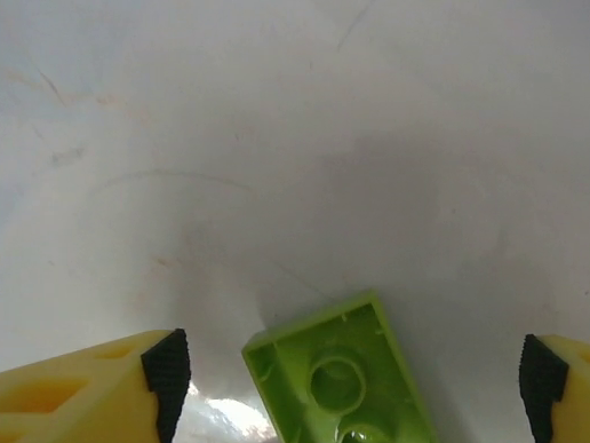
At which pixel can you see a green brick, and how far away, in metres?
[349, 389], 0.10 meters

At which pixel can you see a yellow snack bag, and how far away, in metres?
There isn't a yellow snack bag in this view.

